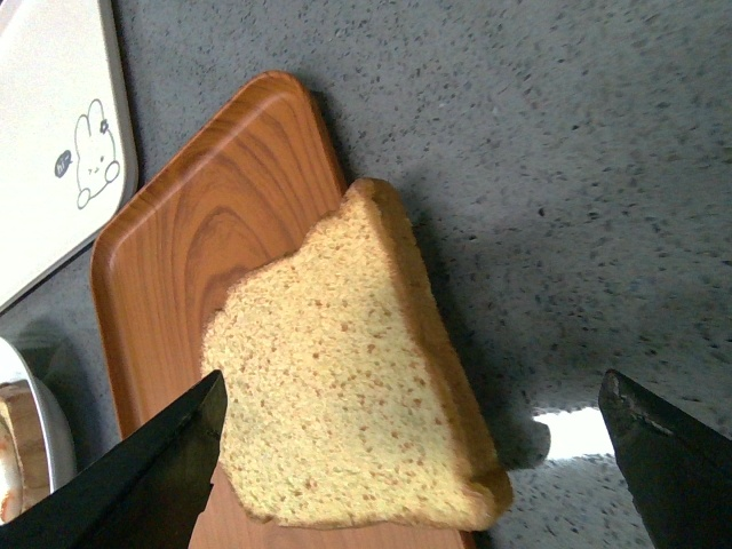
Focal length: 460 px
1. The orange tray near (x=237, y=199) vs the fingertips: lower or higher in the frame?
higher
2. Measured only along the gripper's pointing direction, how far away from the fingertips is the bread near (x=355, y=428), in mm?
36 millimeters
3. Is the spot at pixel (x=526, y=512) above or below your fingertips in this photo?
below
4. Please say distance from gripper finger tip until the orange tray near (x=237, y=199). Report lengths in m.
0.172 meters
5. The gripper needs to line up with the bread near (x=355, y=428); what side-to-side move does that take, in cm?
left 1.2 centimeters
